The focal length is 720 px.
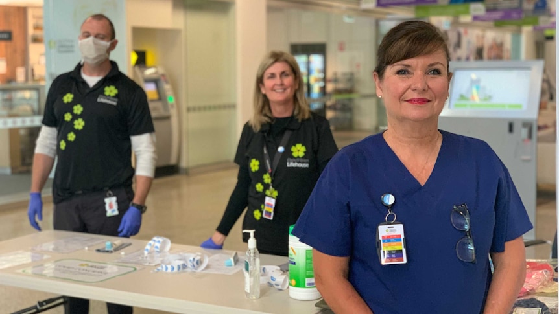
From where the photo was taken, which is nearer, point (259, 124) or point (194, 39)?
point (259, 124)

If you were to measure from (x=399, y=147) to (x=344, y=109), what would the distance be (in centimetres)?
1383

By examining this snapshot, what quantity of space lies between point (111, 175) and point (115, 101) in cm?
38

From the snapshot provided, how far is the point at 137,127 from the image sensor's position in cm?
376

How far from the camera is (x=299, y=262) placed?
2.40 m

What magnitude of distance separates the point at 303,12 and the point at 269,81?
10936 mm

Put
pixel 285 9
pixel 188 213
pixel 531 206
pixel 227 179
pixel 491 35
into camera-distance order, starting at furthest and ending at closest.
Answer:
pixel 491 35 > pixel 285 9 > pixel 227 179 > pixel 188 213 > pixel 531 206

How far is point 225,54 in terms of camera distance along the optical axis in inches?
462

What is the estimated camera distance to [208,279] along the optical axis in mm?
2758

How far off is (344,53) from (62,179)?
12531 millimetres

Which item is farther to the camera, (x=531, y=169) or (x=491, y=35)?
(x=491, y=35)

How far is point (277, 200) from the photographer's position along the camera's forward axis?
334 cm

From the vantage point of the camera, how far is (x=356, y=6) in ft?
51.5

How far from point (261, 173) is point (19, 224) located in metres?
4.83

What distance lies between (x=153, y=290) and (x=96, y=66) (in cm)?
156

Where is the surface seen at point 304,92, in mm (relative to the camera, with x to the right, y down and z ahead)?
(122, -313, 3531)

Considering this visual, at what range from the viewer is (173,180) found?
10.4 m

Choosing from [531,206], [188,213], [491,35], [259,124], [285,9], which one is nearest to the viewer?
[259,124]

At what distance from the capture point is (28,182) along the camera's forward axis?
8789mm

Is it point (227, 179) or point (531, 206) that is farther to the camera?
point (227, 179)

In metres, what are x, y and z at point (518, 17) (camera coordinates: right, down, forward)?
(5.32, -3.10, 16.12)

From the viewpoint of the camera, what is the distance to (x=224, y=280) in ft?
9.02

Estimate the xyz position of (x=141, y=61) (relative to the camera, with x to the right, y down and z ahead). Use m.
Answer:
(-2.06, -1.43, 10.85)
